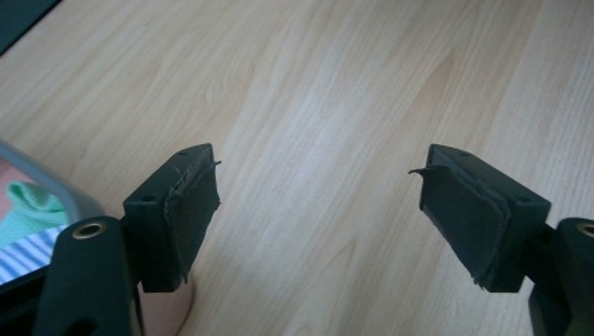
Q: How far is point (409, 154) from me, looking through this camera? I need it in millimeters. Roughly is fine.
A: 181 mm.
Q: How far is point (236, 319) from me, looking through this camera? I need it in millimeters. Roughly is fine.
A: 164 mm.
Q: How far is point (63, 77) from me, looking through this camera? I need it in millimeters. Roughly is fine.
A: 316 mm.
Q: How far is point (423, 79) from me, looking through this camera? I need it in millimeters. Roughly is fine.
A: 203 mm.
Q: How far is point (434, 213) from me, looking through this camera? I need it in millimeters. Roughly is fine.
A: 101 mm.
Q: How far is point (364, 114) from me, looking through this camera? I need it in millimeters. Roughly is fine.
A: 201 mm.
